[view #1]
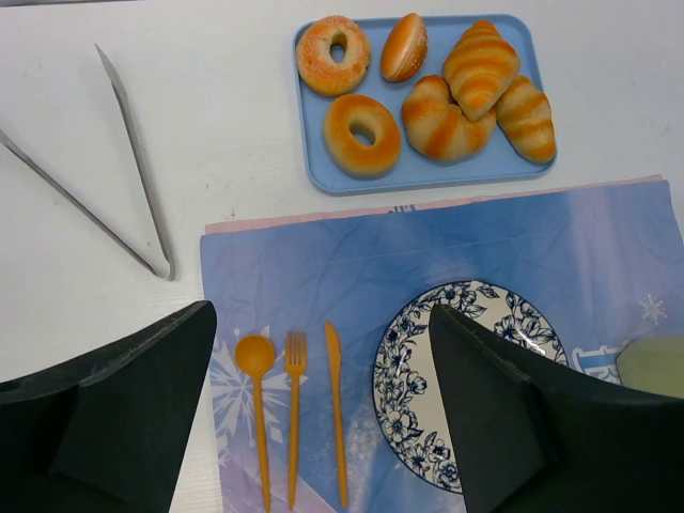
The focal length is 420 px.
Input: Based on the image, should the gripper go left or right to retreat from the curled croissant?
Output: left
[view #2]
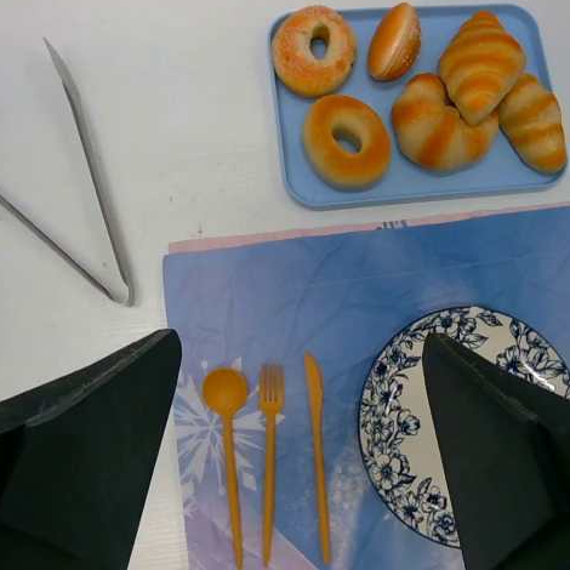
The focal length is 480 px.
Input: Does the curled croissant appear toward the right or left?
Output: right
